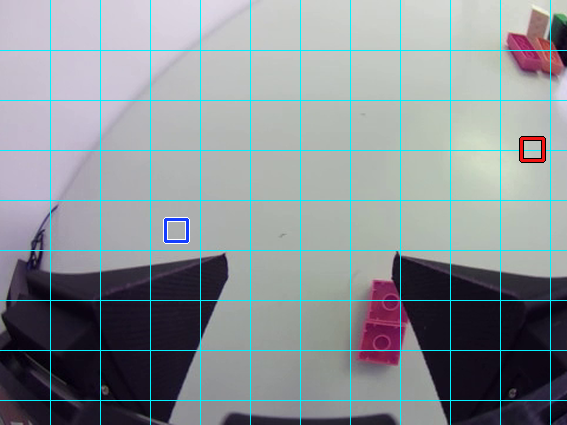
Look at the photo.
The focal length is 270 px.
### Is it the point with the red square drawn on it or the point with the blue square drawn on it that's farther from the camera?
The point with the blue square drawn on it.

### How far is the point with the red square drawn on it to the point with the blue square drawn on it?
Roughly 16.1 inches.

